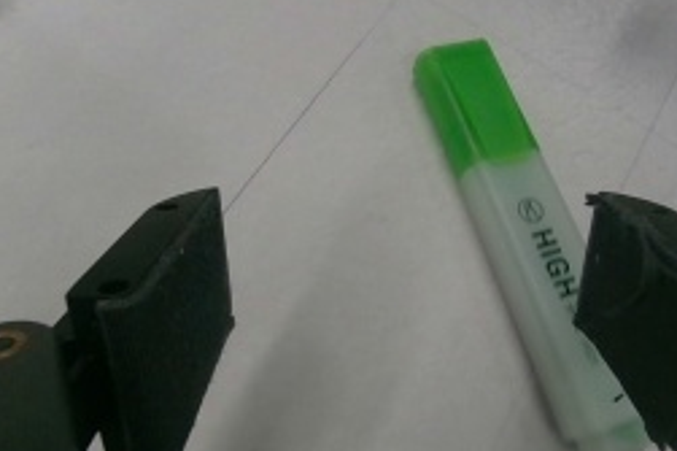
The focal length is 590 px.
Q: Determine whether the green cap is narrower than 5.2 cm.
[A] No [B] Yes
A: [B]
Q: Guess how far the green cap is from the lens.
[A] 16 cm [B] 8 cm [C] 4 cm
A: [A]
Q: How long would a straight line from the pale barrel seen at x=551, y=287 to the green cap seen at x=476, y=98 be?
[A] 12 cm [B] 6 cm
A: [B]
